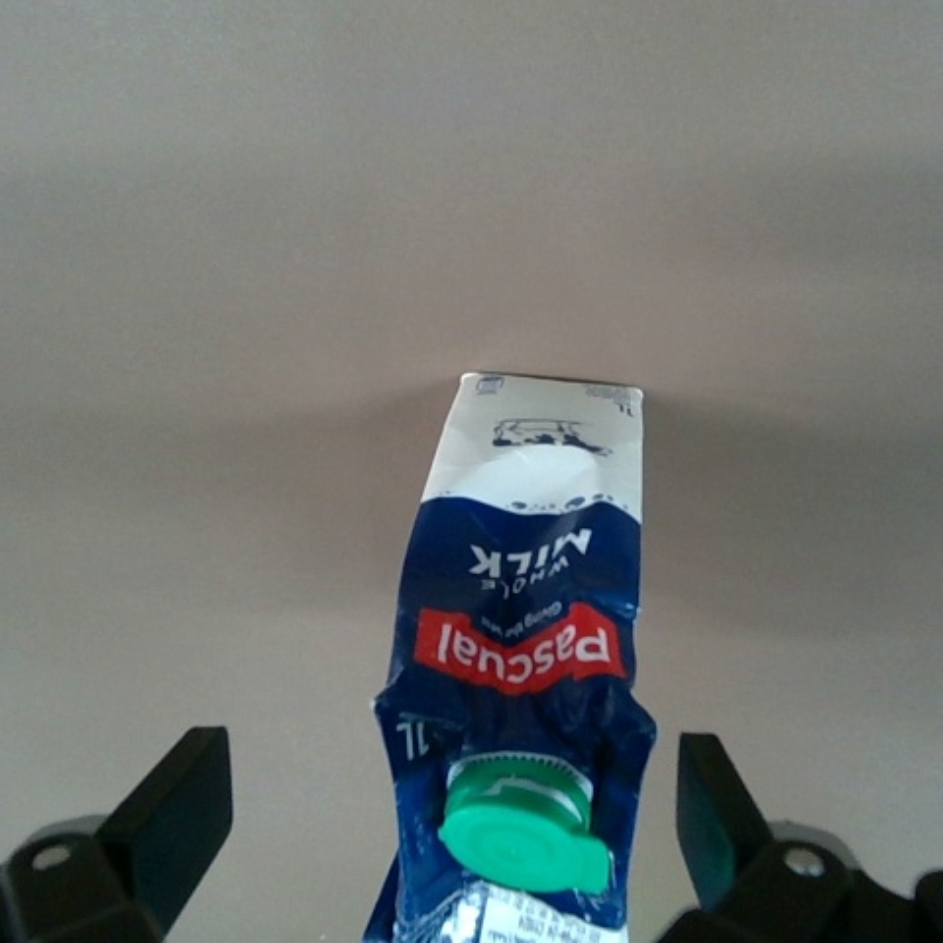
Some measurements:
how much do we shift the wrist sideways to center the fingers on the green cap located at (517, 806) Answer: Right 0.012 metres
